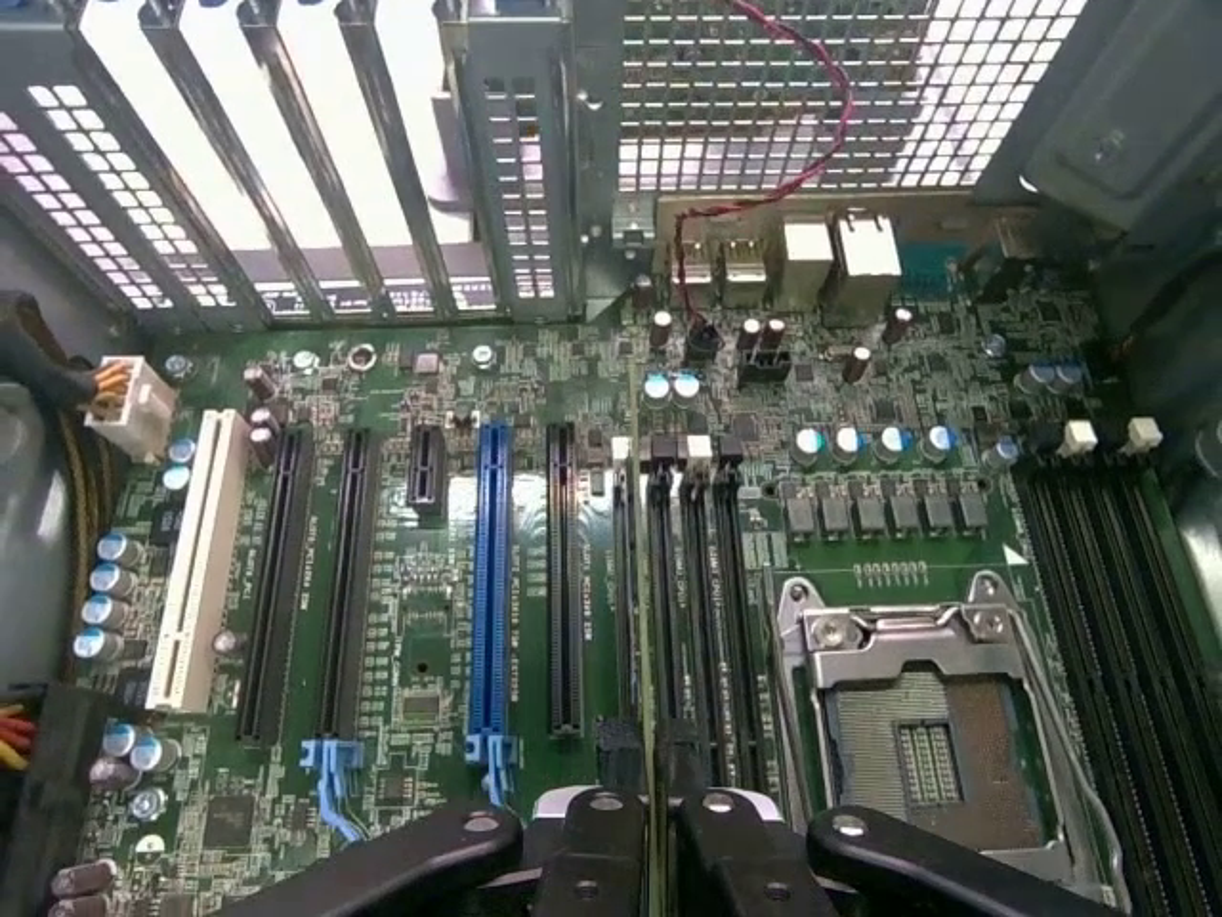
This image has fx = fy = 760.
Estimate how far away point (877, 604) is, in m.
0.217
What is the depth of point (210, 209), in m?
0.203
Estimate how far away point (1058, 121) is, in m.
0.205
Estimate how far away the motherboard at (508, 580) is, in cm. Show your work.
Real size ≈ 26.7 cm
Edges: (131, 588), (1040, 571)
Size in pixels = √((1040 − 131)² + (588 − 571)²) = 909 px
Depth = focal length × real size / size in pixels = 760 × 26.7 / 909 = 22.3 cm
